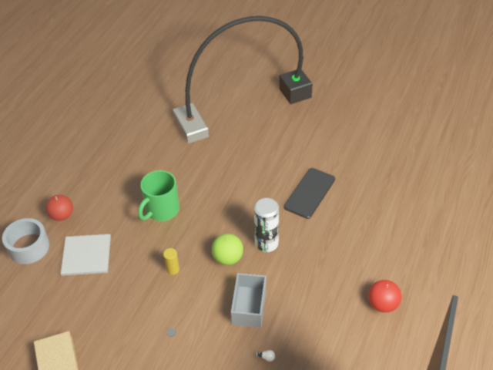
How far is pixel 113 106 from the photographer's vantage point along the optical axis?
196.5 centimetres

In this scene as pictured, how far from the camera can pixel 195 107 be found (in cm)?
190.7

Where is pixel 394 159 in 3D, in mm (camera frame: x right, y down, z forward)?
(372, -65, 1811)

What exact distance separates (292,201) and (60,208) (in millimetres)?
540

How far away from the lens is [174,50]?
2.119 meters

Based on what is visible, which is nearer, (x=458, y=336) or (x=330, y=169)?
(x=458, y=336)

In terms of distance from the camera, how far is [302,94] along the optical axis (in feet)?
6.367

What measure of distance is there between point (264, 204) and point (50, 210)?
506 millimetres

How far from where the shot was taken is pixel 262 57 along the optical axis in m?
2.088

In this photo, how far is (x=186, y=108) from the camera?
72.99 inches

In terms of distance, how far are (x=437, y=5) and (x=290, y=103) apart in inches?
25.44

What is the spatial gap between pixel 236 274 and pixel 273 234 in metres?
0.121

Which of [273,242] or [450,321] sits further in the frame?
[273,242]

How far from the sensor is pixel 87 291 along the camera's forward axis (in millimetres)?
1574

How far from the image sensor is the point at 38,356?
143.6 cm

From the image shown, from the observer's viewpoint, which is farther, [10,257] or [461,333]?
[10,257]

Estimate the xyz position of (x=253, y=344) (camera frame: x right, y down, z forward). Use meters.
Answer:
(0.013, 0.326, 1.480)
